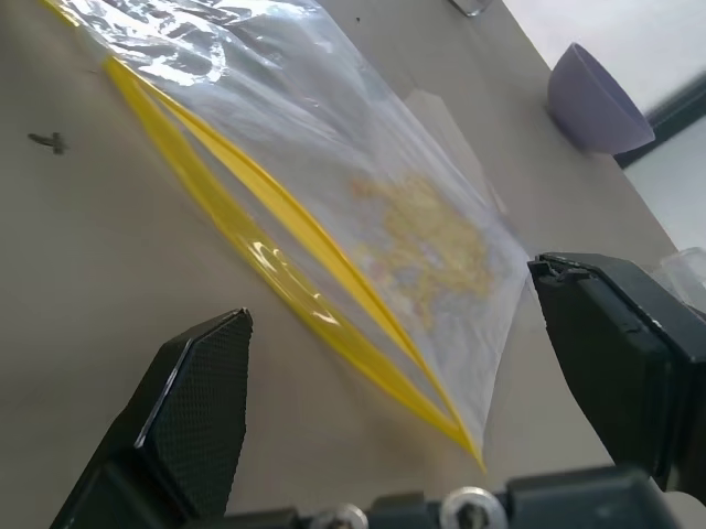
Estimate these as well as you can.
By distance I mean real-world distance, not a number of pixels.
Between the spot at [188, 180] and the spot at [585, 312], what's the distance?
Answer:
11.2 cm
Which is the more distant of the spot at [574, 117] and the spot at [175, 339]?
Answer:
The spot at [574, 117]
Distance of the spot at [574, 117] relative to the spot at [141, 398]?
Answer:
50.2 cm
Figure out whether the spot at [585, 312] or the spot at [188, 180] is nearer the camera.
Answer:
The spot at [585, 312]
